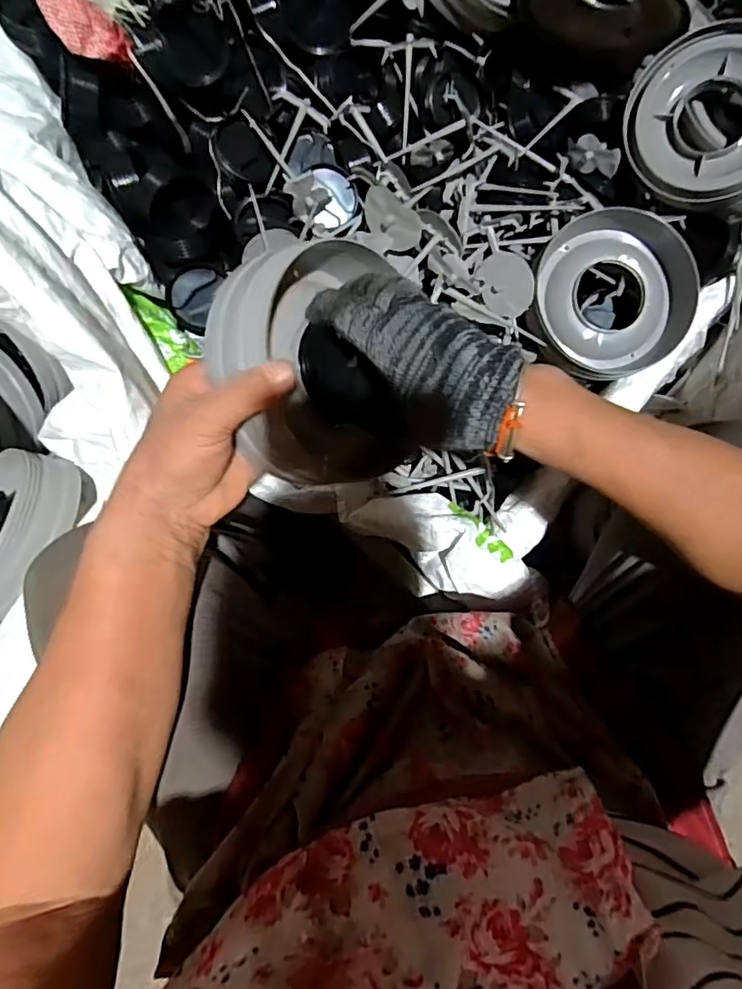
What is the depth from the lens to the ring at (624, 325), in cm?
57.1
